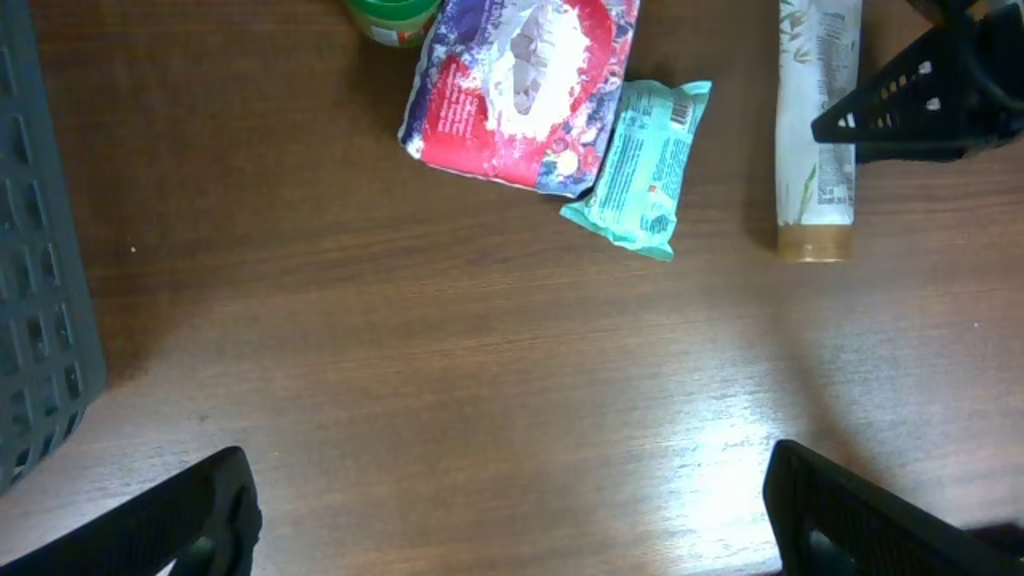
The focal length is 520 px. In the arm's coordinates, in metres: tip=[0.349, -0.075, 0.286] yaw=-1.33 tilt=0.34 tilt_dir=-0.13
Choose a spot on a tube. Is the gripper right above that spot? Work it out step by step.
Tube: pixel (823, 210)
Going straight down, the gripper lands at: (462, 279)
Offset right in the picture ~ 0.251 m
Offset up in the picture ~ 0.054 m
Picture right, in the arm's axes = (cos(yaw), sin(yaw)) = (cos(-1.33), sin(-1.33)) = (0.238, -0.971)
Picture up, in the arm's axes = (-sin(yaw), cos(yaw)) = (0.971, 0.238)
Move = offset right * picture right + offset up * picture up = 0.251 * (0.238, -0.971) + 0.054 * (0.971, 0.238) = (0.112, -0.231) m
Target = tip + move = (0.349, -0.075) + (0.112, -0.231) = (0.461, -0.306) m
Distance to move = sqrt(0.112**2 + (-0.231)**2) = 0.257 m
Lined up (within 0.02 m)? 0.257 >= 0.02, so no
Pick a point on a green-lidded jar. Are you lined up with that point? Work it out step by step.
Green-lidded jar: pixel (410, 23)
Going straight down, the gripper lands at: (462, 279)
Offset right in the picture ~ -0.031 m
Offset up in the picture ~ 0.157 m
Picture right, in the arm's axes = (cos(yaw), sin(yaw)) = (cos(-1.33), sin(-1.33)) = (0.238, -0.971)
Picture up, in the arm's axes = (-sin(yaw), cos(yaw)) = (0.971, 0.238)
Move = offset right * picture right + offset up * picture up = -0.031 * (0.238, -0.971) + 0.157 * (0.971, 0.238) = (0.145, 0.067) m
Target = tip + move = (0.349, -0.075) + (0.145, 0.067) = (0.494, -0.008) m
Distance to move = sqrt(0.145**2 + 0.067**2) = 0.160 m
Lined up (within 0.02 m)? 0.160 >= 0.02, so no
